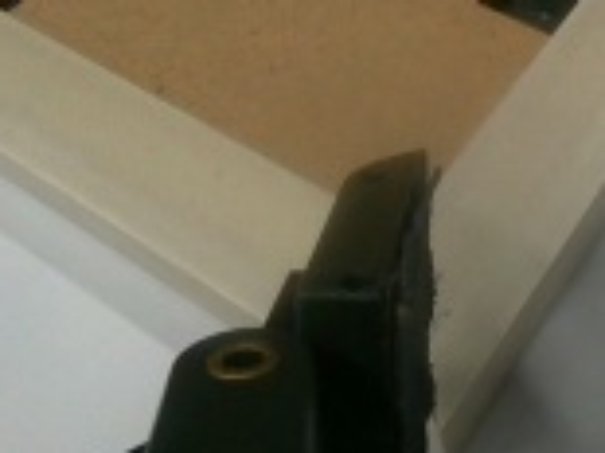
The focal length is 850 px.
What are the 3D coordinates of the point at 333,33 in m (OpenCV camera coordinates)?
(0.006, -0.036, 0.157)

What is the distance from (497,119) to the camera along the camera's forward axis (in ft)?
0.410

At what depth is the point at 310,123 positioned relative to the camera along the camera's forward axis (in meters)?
0.144

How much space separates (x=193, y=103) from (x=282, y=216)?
0.126 feet

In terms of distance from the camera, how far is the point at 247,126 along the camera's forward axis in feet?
0.482

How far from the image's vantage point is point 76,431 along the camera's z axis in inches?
5.79

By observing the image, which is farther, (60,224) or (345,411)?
(60,224)

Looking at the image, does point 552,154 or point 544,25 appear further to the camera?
point 544,25

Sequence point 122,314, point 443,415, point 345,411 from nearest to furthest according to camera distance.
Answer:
point 345,411
point 443,415
point 122,314

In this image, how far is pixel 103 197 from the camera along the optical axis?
0.471ft

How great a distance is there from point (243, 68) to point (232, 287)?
53 mm

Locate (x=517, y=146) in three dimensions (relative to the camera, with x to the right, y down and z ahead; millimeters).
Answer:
(31, -12, 120)

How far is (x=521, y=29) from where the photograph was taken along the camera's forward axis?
0.486 ft

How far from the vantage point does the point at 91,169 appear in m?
0.149

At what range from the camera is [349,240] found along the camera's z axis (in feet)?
0.270

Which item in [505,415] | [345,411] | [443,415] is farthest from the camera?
[505,415]

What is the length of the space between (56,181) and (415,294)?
83 millimetres

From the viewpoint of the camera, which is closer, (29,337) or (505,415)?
(505,415)

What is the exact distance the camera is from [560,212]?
0.110 meters

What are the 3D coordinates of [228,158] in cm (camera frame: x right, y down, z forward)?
(-1.1, -1.1, 13.7)

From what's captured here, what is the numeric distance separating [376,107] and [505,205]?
3.7 centimetres

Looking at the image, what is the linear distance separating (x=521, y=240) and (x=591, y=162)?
0.017m

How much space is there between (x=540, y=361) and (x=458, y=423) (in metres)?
0.035
